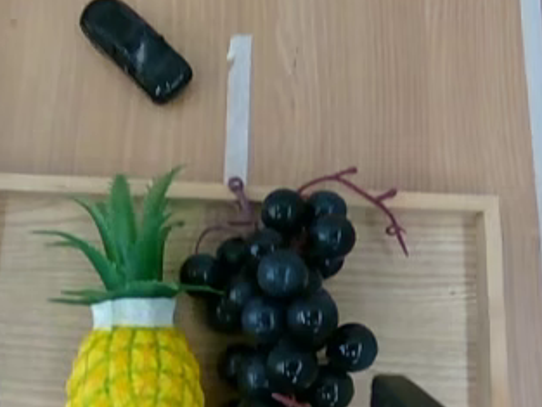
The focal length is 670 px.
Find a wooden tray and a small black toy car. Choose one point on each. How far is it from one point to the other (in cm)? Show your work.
Wooden tray: at (433, 303), depth ≈ 33.1 cm
Small black toy car: at (122, 35), depth ≈ 34.9 cm
Difference in the image plane ≈ 20.9 cm
Depth difference = 34.9 - 33.1 = 1.8 cm
Total distance = sqrt(difference in the image plane^2 + depth difference^2) = sqrt(20.9^2 + 1.8^2) = 21.0 cm
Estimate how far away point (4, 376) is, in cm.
32.3
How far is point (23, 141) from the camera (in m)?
0.360
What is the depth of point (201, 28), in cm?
37.5
